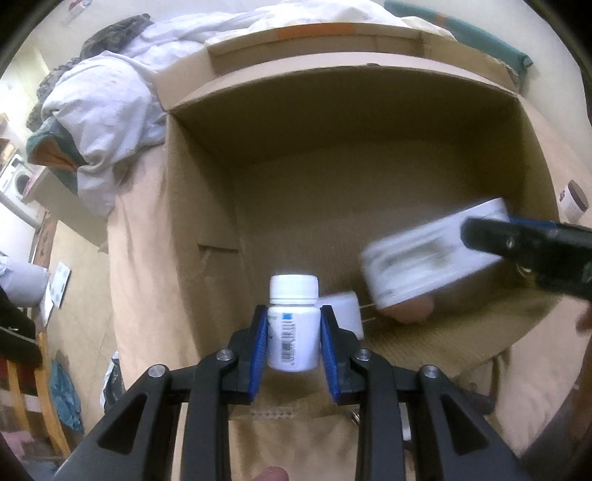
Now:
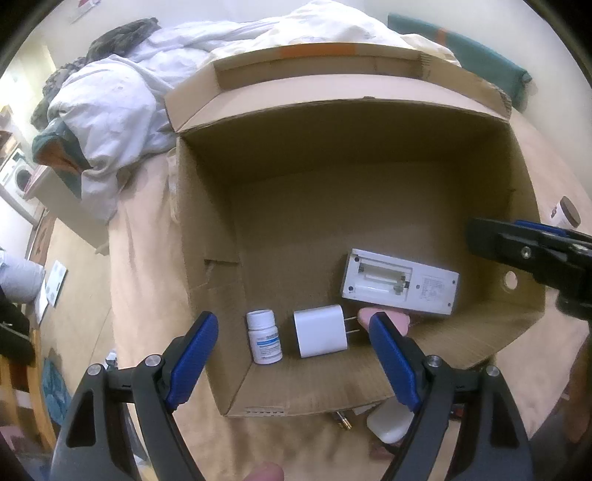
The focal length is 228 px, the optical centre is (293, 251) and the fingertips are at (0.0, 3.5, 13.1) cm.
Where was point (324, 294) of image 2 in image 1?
[333, 281]
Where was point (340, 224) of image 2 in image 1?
[349, 205]
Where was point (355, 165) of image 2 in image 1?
[360, 144]
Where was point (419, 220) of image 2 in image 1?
[431, 200]
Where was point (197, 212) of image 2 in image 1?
[190, 194]
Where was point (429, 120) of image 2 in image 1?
[435, 92]
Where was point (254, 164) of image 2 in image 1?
[253, 142]
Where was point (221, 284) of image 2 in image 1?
[221, 272]
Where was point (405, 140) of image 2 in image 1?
[412, 114]
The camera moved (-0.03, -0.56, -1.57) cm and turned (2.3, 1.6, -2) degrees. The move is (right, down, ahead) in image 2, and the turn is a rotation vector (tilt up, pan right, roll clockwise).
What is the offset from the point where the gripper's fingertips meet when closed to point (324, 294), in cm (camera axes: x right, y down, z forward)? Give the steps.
Same point in image 1: (333, 281)
Lens distortion: small
Without the rotation = (333, 281) rotated by (-2.3, -1.6, 2) degrees = (325, 291)
Parallax in y = 291 − 294 = -3 px, too small to triangulate
Depth by eye ≈ 20.6 cm
Right of the camera = (x − centre x) × depth ÷ focal length = (324 − 293) × 20.6 ÷ 228 = 2.8 cm
Down from the camera = (y − centre y) × depth ÷ focal length = (294 − 251) × 20.6 ÷ 228 = 3.9 cm
From the fingertips = (right, down, depth) − fingertips = (2.8, 3.9, 20.6) − (0.0, 3.5, 13.1) = (2.8, 0.4, 7.5) cm
Between the fingers? no
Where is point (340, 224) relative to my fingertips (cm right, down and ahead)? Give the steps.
Same point in image 1: (349, 205)
Lens distortion: small
Without the rotation = (349, 205) rotated by (-2.3, -1.6, 2) degrees = (343, 217)
Parallax in y = 217 − 224 = -7 px, too small to triangulate
Depth by eye ≈ 21.2 cm
Right of the camera ≈ 4.5 cm
Down from the camera ≈ -2.6 cm
From the fingertips = (right, down, depth) − fingertips = (4.5, -2.6, 21.2) − (0.0, 3.5, 13.1) = (4.5, -6.1, 8.1) cm
Between the fingers? no
